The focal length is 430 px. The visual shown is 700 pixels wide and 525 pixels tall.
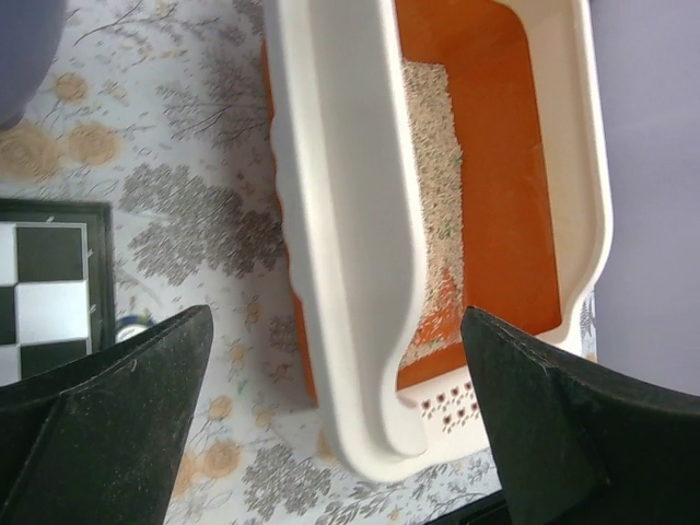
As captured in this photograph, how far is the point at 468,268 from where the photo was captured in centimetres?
47.9

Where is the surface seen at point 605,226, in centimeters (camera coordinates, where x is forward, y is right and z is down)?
(35.4, 22.0, -3.3)

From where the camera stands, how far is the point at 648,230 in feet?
2.129

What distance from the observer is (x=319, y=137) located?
0.260m

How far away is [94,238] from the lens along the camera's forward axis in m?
0.271

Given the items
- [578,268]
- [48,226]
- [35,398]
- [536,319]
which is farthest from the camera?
[536,319]

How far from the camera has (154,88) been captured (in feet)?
1.037

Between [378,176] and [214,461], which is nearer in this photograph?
[378,176]

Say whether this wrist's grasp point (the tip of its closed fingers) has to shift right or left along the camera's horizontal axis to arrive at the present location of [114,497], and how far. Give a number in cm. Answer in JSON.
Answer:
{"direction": "left", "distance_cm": 4.5}

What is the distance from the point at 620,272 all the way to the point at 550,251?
0.367 metres

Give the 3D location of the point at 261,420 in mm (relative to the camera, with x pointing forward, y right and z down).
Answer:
(349, -65, 126)

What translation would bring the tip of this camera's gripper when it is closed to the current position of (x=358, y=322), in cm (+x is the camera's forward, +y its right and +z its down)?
(11.8, 1.2, 1.7)

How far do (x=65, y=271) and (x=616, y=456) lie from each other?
0.289 metres

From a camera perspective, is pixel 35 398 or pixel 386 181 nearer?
pixel 35 398

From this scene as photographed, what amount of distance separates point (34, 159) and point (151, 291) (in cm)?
11.2

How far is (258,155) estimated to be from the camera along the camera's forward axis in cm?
36.0

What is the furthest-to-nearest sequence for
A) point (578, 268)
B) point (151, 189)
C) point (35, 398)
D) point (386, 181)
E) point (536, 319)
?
point (536, 319) → point (578, 268) → point (151, 189) → point (386, 181) → point (35, 398)

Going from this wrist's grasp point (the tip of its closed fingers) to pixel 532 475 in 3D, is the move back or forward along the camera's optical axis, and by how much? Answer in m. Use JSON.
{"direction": "back", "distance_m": 0.052}

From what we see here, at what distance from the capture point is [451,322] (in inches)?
18.43

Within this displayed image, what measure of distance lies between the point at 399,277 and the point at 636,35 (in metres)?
0.712

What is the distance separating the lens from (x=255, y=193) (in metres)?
0.357

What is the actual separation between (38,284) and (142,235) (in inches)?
2.89

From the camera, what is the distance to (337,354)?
26.1 cm

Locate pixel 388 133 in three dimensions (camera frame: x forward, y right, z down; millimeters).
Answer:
(227, 25, -70)

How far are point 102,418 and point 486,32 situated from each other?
0.454 m

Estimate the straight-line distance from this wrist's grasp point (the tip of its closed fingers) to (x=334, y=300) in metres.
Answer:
0.113

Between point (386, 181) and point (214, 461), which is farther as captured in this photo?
point (214, 461)
